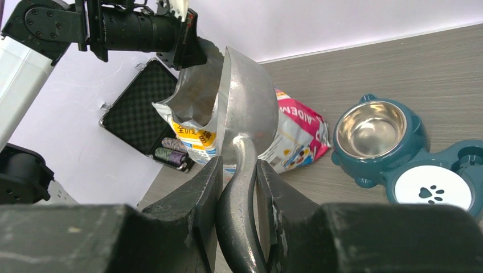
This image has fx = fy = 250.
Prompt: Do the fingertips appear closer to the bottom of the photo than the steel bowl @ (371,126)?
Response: yes

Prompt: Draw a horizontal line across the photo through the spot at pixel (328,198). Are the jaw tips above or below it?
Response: above

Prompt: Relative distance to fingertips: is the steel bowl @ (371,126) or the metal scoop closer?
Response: metal scoop

